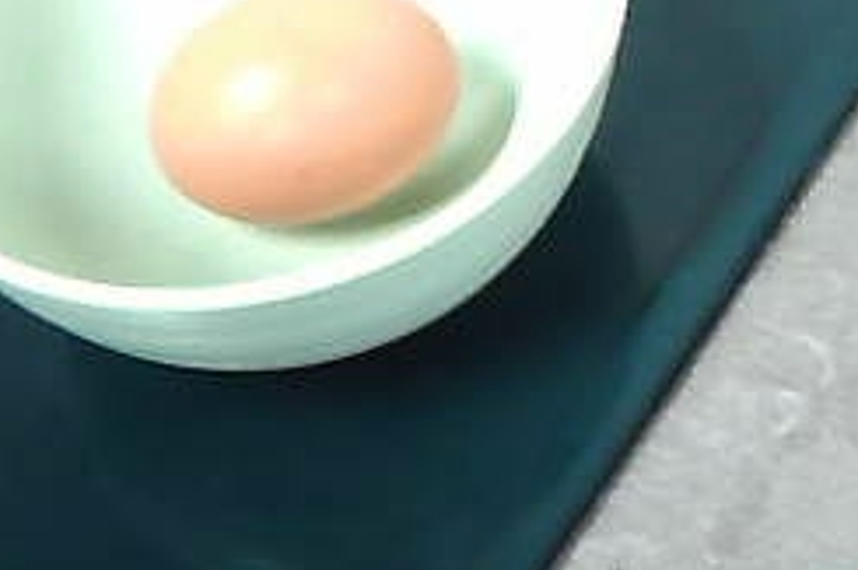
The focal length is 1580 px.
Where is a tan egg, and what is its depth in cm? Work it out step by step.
Location: (302, 96)
Opposite edges: (152, 103), (457, 103)
Size in the image = 457 − 152 = 305 px
True size ≈ 5.6 cm
Depth = focal length × true size ÷ size in the image = 1580 × 5.6 ÷ 305 = 29.0 cm
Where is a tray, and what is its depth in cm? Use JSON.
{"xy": [460, 508], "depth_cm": 28.5}
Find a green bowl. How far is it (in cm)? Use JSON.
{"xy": [78, 232], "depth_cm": 29.5}
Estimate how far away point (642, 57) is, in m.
0.331
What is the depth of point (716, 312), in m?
0.302
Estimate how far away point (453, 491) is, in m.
0.287
